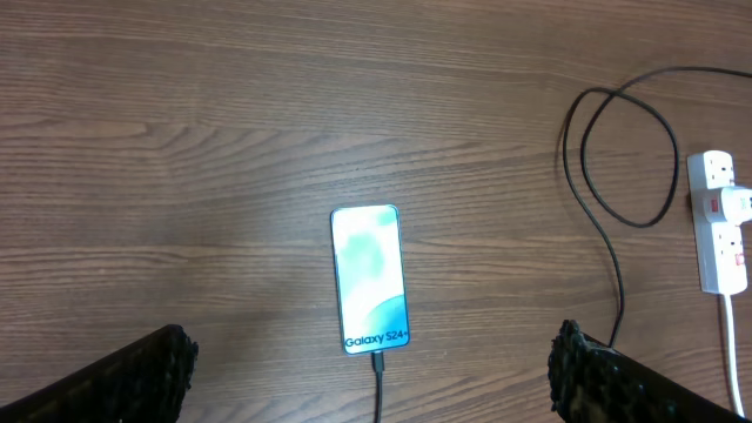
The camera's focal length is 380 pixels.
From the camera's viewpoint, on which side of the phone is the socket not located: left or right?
left
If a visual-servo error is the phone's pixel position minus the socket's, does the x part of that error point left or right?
left
